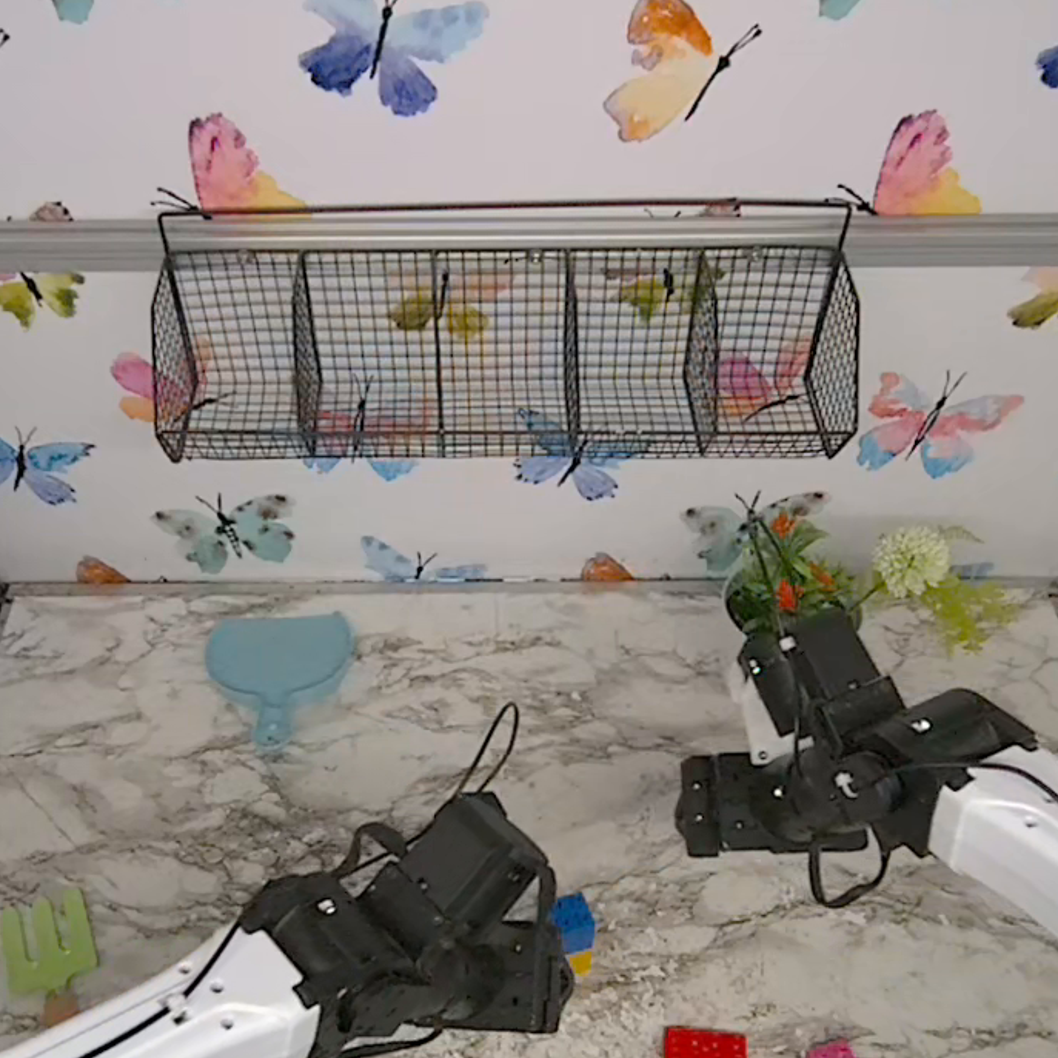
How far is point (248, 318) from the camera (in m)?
0.99
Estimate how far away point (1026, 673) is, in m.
1.17
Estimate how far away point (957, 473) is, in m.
1.17
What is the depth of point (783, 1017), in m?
0.94
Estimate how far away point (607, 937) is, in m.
0.98
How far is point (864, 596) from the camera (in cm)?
105.8
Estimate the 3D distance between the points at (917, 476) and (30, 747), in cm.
91.1
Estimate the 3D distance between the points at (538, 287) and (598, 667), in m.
0.38
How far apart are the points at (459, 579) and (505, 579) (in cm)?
5.1
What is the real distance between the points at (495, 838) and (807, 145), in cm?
65.5
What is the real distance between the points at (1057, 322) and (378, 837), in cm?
81.7
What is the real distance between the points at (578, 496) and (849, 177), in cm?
38.6
